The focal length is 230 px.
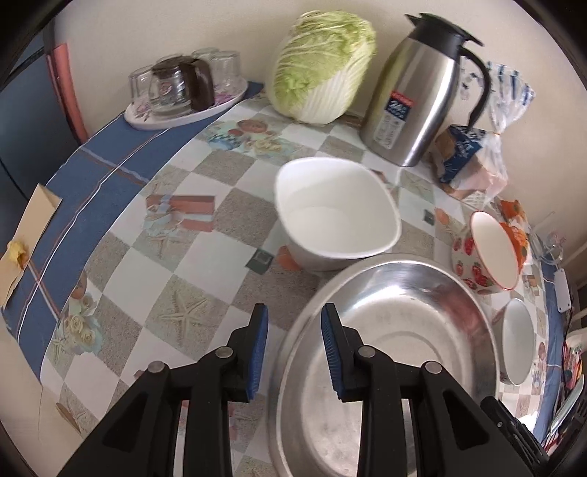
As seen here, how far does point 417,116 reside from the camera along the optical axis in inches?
9.82

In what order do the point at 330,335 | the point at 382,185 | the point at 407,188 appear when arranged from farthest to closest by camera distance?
the point at 407,188 → the point at 382,185 → the point at 330,335

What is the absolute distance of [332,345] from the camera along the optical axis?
0.09 m

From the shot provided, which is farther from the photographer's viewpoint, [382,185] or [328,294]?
[382,185]

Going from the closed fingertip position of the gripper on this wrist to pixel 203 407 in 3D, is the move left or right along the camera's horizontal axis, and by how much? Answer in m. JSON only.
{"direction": "left", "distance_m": 0.026}

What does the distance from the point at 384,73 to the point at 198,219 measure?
338mm

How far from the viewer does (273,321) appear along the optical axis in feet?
0.63

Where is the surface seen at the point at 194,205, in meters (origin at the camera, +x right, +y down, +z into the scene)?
(-0.112, -0.053, 0.237)

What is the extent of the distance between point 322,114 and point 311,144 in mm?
54

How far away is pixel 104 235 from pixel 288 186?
227mm

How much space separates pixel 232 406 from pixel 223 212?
0.20 m

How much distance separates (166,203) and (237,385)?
0.779 ft

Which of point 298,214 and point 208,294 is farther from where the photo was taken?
point 298,214

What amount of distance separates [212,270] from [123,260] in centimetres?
10.8

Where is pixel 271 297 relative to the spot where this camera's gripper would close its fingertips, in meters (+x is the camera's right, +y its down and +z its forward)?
(-0.019, 0.007, 0.073)

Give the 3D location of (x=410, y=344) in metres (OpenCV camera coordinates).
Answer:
(0.106, 0.083, 0.171)

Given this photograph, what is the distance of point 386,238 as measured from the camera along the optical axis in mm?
180

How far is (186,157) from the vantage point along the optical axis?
0.27 meters

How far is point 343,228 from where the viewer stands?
0.25 m

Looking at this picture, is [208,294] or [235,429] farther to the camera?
[208,294]

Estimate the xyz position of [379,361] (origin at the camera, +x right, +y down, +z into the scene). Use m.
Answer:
(0.031, 0.039, 0.070)

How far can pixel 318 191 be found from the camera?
0.24m

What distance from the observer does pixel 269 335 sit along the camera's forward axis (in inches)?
7.34

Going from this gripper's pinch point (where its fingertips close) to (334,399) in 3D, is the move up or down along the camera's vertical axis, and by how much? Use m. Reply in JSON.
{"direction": "down", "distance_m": 0.075}

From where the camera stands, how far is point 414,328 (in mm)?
176

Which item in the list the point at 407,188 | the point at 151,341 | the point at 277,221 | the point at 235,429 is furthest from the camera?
the point at 407,188

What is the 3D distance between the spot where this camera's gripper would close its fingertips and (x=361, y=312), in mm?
74
